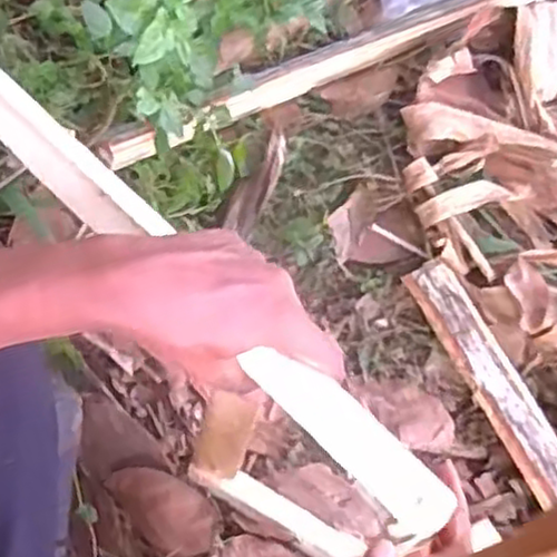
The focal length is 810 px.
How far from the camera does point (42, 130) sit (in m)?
0.507

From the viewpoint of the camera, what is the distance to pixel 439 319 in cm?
70.5

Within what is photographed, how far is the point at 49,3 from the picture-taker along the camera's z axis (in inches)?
28.12

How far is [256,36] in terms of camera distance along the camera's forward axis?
765 millimetres

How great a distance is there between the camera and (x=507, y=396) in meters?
0.681

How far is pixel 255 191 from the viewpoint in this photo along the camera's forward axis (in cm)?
71.1

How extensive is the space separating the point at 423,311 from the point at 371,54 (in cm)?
26.6

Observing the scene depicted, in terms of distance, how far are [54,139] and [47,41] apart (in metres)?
0.292

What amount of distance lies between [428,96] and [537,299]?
0.205 m

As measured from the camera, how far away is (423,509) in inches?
16.69

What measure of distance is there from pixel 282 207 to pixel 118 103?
19.5 centimetres

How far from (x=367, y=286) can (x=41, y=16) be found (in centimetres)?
38.4

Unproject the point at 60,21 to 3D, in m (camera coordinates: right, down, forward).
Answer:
(-0.198, -0.233, 0.715)

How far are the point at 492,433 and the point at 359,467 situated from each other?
0.951ft

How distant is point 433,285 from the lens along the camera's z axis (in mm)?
712

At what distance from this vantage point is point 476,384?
67.7 centimetres

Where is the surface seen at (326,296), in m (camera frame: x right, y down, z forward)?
(0.042, 0.016, 0.728)

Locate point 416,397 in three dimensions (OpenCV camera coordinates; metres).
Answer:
(0.115, 0.100, 0.696)
